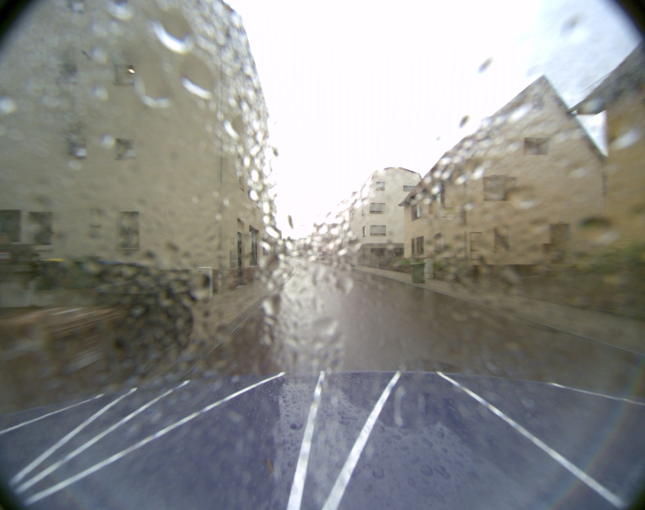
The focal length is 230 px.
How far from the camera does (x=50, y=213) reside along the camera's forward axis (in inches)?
335

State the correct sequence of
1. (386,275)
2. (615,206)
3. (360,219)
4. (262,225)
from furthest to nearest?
(360,219), (386,275), (262,225), (615,206)

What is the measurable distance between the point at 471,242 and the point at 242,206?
38.2ft

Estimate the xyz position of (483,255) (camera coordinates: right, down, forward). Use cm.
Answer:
(821, -13, 1164)

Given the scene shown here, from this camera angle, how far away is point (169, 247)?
28.8 feet

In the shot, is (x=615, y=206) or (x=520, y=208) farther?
(x=520, y=208)

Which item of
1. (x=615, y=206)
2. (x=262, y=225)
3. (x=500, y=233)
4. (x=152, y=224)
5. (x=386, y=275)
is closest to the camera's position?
(x=615, y=206)

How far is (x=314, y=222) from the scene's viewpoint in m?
77.4

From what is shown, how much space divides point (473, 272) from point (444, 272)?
134cm

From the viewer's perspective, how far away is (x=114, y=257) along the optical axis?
28.3ft

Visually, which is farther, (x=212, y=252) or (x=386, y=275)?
(x=386, y=275)

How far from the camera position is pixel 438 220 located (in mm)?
14229

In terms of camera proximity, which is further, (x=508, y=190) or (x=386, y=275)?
(x=386, y=275)

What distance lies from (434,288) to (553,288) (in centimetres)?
435

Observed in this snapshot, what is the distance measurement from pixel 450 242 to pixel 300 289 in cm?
901

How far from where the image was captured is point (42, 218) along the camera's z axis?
8.71 metres

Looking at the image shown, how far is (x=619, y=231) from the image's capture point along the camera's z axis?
588 cm

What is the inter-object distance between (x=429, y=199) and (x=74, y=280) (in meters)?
17.5

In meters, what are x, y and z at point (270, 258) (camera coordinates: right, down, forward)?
(-4.32, 0.04, 18.32)

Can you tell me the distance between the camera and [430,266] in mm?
13134

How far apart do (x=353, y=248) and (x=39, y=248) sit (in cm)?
3034

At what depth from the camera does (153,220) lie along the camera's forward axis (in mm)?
8720

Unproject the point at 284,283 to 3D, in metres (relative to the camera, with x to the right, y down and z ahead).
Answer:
(-2.32, 1.53, 13.30)
